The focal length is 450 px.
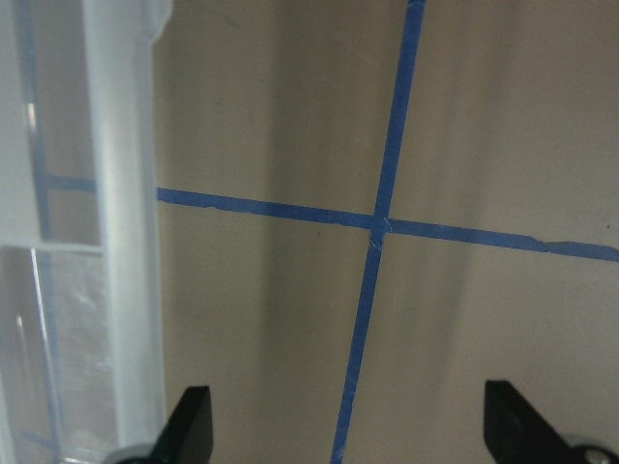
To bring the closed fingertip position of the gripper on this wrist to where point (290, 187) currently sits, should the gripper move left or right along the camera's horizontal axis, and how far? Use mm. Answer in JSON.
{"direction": "left", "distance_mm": 26}

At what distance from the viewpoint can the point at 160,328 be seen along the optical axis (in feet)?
1.13

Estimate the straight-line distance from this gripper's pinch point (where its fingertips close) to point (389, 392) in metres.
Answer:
0.21

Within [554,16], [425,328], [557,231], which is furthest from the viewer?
[425,328]

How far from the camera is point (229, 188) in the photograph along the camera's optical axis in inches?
11.99

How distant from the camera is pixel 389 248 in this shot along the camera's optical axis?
312 mm

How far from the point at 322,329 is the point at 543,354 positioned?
16.3 centimetres

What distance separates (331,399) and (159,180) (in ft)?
0.70

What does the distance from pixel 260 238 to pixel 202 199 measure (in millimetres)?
48

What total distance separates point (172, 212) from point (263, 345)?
12.1 centimetres

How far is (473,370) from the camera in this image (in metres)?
0.34

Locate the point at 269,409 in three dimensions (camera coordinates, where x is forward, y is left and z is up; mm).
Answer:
(364, 34, -144)

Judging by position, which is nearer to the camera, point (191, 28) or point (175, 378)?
point (191, 28)

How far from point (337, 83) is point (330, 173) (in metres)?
0.06

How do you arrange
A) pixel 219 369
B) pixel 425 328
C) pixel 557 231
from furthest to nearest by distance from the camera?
pixel 219 369
pixel 425 328
pixel 557 231

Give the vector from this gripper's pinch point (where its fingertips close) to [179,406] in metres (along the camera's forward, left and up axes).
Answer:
(-0.031, 0.050, 0.007)

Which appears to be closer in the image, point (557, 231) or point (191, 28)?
point (191, 28)

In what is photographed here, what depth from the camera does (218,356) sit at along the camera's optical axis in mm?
350

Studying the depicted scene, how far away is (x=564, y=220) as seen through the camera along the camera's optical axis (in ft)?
0.97

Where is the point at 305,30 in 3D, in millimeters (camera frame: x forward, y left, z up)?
(269, 4, 121)

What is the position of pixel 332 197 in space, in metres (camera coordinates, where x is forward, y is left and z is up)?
(0.302, -0.014, 0.023)

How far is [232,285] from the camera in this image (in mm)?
329

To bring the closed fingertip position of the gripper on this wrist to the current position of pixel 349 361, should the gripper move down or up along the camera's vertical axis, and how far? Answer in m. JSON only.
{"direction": "down", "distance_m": 0.041}

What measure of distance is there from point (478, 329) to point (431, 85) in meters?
0.18

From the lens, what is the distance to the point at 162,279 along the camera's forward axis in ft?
1.08

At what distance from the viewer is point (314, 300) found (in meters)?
0.33
